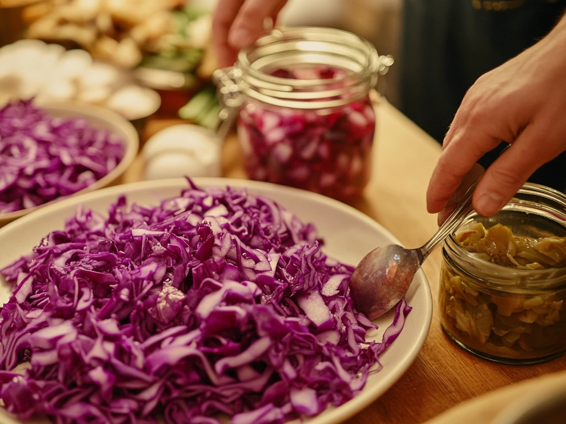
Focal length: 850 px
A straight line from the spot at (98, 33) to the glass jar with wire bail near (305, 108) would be thirty-three centimetres long.
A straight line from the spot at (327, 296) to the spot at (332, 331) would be three centimetres long.
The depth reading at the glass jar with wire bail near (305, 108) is sixty-one centimetres.
